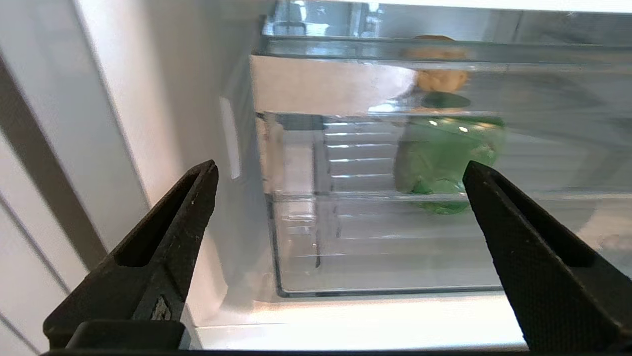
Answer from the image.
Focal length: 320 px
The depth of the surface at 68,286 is 19.0 cm.
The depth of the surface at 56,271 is 18.1 cm.
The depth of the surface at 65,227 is 16.8 cm.
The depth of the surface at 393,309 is 18.3 cm.
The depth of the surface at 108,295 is 6.5 cm.
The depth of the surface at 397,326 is 18.8 cm.
